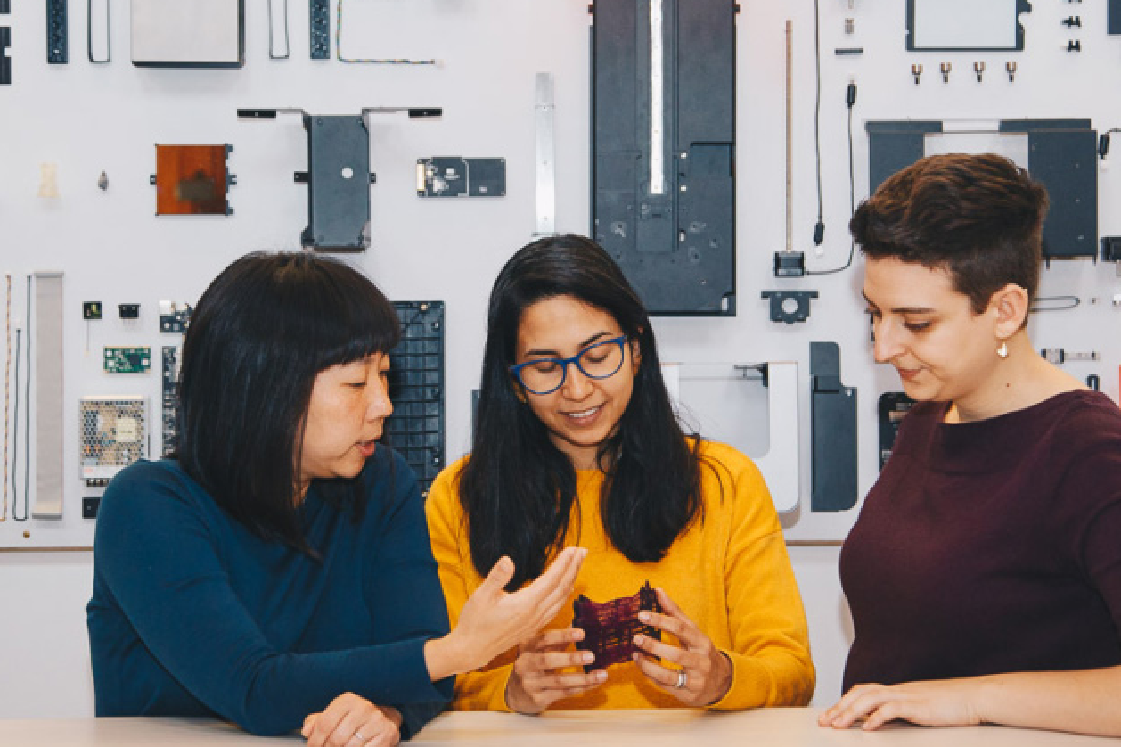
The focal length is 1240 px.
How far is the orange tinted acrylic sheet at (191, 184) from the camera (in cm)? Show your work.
Endpoints: (153, 179), (227, 179)
Actual span ≈ 21.1 cm
Apparent span = 227 − 153 = 74 px
Distance = focal length × actual span / apparent span = 1240 × 21.1 / 74 = 353.6 cm
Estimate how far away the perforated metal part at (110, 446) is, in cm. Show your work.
Endpoints: (103, 396), (103, 486)
Actual span ≈ 25.3 cm
Apparent span = 486 − 396 = 90 px
Distance = focal length × actual span / apparent span = 1240 × 25.3 / 90 = 348.6 cm
